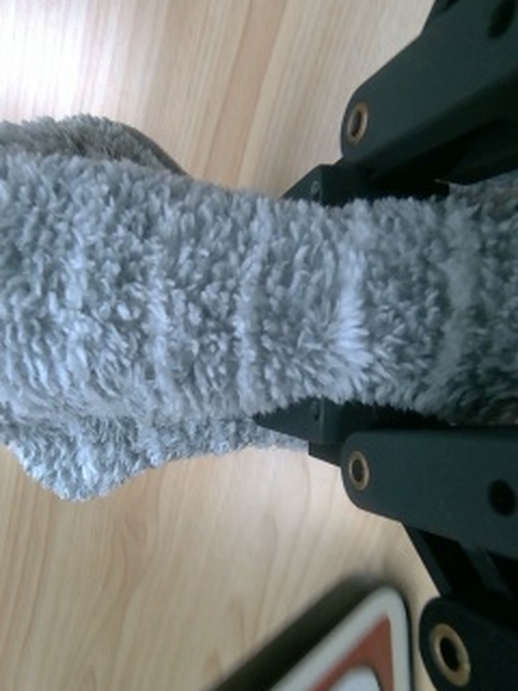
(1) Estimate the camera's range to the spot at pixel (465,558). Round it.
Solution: 0.07 m.
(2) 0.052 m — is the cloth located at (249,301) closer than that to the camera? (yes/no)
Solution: No.
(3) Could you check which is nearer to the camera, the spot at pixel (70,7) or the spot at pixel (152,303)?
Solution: The spot at pixel (152,303).
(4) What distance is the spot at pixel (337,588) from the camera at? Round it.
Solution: 0.15 m.
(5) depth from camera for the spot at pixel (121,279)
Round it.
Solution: 0.07 m.
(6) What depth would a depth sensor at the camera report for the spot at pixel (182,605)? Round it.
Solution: 0.22 m.
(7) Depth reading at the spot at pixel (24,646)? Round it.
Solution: 0.28 m.
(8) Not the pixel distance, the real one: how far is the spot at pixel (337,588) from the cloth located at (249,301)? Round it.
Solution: 0.12 m.
